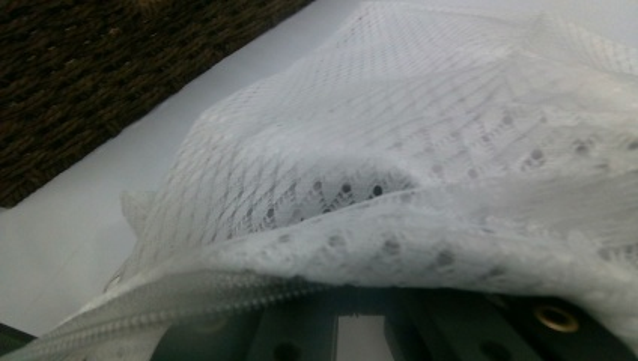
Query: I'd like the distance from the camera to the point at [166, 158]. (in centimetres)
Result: 21
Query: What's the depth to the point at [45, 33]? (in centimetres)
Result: 18
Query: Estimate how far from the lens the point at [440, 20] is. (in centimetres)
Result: 24
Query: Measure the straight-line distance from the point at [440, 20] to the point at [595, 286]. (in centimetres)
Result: 24
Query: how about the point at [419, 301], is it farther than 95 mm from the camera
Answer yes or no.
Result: no
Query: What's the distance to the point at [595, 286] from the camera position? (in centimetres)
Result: 6
